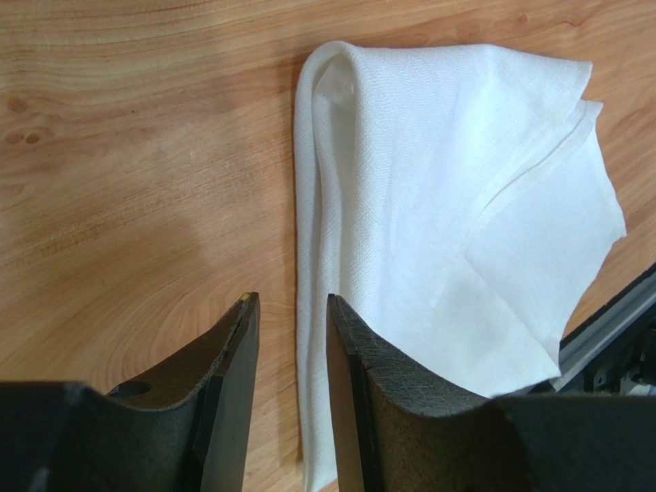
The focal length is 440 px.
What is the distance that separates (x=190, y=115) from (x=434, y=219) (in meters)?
0.145

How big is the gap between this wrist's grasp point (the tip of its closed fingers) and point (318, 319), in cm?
7.6

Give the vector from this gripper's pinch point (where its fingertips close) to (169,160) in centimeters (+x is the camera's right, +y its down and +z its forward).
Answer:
(-5.2, -5.5, 2.5)

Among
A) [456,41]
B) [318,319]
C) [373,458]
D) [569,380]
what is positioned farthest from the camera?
[569,380]

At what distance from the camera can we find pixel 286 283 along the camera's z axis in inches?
8.65

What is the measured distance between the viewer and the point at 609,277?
424 millimetres

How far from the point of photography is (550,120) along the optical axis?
0.980ft

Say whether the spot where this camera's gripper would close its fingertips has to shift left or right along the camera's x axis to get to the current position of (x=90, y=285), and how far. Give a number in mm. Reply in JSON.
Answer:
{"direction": "left", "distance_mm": 81}

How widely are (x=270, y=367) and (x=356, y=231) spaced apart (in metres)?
0.085

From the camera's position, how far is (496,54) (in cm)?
25.2

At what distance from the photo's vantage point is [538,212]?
0.332 m

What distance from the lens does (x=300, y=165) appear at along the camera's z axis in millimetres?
206

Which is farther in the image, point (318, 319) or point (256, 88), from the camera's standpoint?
point (318, 319)

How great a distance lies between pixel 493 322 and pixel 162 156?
0.767 feet

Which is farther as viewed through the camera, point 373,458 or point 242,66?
point 242,66

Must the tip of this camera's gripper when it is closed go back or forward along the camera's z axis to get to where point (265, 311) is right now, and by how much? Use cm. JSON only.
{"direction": "forward", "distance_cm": 6.5}

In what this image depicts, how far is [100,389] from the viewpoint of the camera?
0.577 ft

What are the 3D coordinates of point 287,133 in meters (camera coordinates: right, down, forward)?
(-0.019, -0.051, 0.202)

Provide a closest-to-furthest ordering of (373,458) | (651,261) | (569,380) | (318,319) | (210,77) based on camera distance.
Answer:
(373,458) < (210,77) < (318,319) < (569,380) < (651,261)

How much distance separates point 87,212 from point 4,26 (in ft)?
0.214

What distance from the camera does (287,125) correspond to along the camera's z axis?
0.202 m

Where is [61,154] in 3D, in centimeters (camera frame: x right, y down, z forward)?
(-9.6, -3.3, 15.1)

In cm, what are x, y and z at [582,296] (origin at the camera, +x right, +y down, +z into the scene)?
(21.5, 4.3, 39.2)

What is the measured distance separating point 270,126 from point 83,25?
0.264 feet

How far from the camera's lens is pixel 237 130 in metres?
0.188

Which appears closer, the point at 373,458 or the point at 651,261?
the point at 373,458

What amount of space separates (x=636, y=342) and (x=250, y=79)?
471 millimetres
